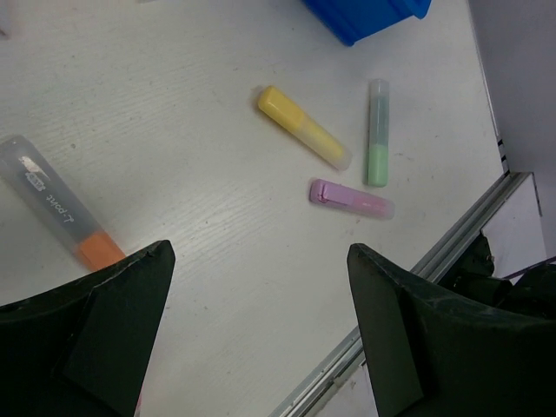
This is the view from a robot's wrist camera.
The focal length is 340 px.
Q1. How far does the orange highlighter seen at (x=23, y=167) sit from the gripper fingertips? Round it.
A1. around 16 centimetres

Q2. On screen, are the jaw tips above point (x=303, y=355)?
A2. yes

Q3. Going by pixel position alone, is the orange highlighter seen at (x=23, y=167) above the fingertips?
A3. yes

